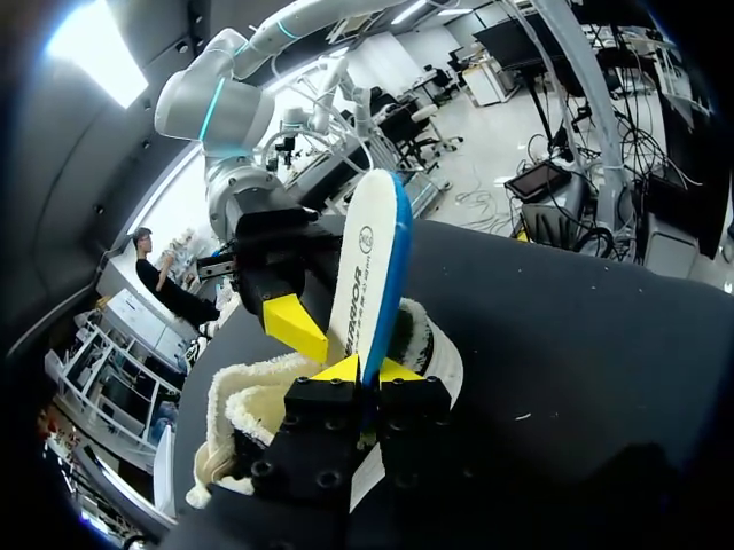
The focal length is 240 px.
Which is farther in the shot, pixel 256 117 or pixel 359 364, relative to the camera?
pixel 256 117

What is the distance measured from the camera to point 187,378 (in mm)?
518

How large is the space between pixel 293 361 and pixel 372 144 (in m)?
1.866

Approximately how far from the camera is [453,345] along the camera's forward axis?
0.144 meters

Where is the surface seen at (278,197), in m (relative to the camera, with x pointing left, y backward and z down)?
(0.087, -0.213, -0.068)

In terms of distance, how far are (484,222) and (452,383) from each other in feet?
4.657

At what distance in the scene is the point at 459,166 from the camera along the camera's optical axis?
2006mm

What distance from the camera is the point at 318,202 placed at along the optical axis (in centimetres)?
118.8

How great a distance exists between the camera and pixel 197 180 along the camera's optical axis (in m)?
3.368

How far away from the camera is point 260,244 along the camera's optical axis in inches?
6.54

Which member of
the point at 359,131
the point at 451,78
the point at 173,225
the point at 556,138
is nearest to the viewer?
the point at 556,138

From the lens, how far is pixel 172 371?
2.355 metres

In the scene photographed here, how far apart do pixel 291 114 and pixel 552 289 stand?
54.44 inches

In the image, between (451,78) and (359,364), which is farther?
(451,78)

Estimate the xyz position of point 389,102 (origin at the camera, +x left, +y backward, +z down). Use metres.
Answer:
(-0.246, -2.444, -2.033)

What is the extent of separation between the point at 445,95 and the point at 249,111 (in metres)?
5.885

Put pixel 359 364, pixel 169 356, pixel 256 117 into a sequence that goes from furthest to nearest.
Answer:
pixel 169 356
pixel 256 117
pixel 359 364

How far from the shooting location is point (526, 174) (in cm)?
79.7

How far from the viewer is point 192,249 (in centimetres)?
365.1

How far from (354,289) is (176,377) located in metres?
3.816

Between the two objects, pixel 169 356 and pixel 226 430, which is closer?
pixel 226 430

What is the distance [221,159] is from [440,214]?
162.8cm

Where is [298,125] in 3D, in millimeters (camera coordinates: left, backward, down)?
(391, -1140, -802)
